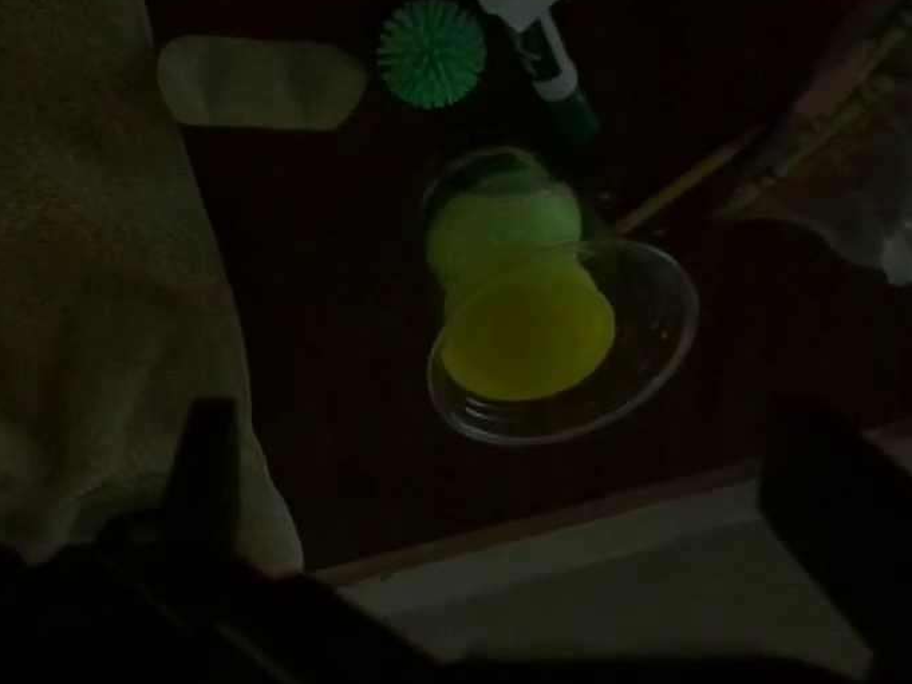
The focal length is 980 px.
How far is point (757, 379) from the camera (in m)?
0.543
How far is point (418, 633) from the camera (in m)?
1.751
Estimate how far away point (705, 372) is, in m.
0.530
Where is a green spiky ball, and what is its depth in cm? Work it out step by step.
Position in the image: (431, 51)
Edge pixels: (378, 53), (485, 53)
Size in the image = 485 − 378 = 107 px
Real size ≈ 3.8 cm
Distance = focal length × real size ÷ size in the image = 980 × 3.8 ÷ 107 = 34.8 cm
